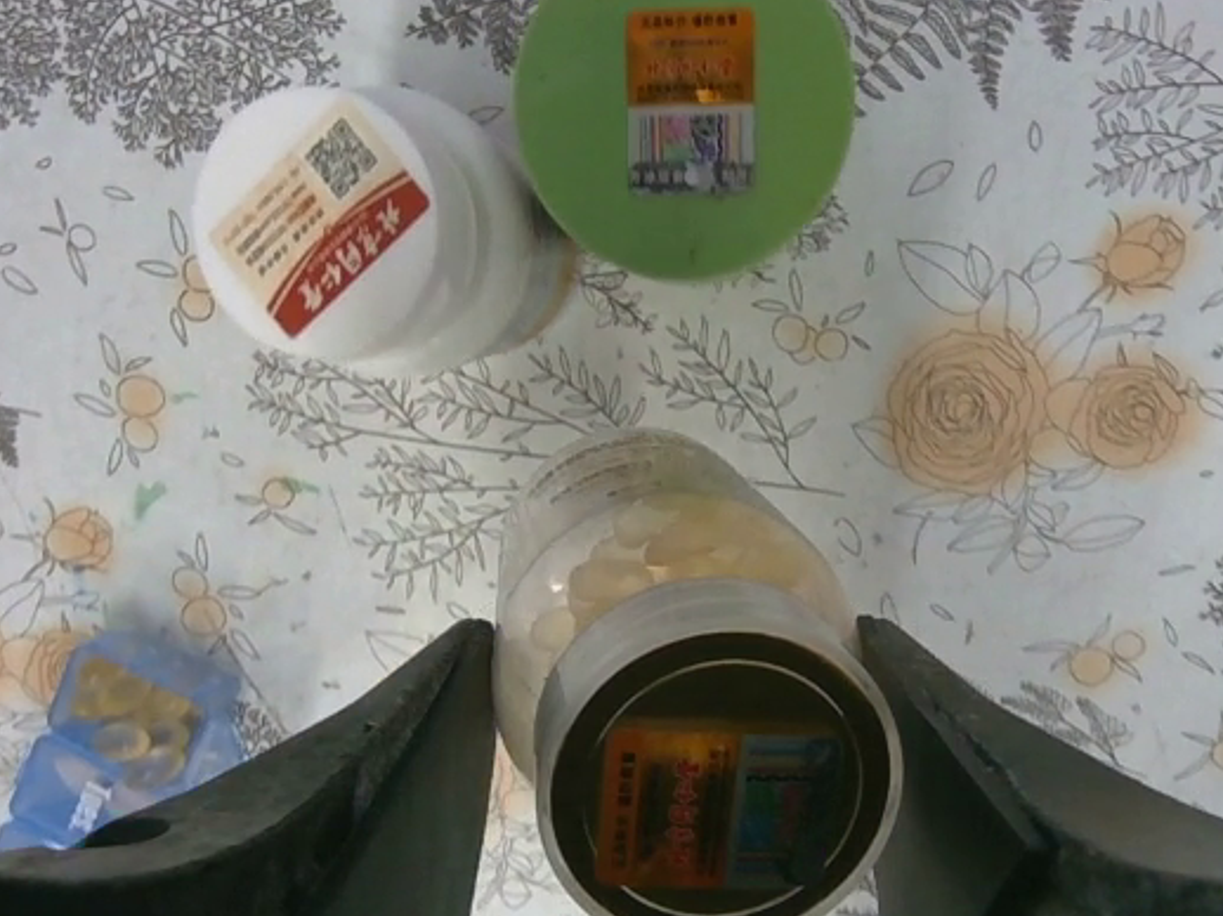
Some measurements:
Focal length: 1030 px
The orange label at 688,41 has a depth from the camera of fourteen centimetres.
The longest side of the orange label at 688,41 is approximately two centimetres.
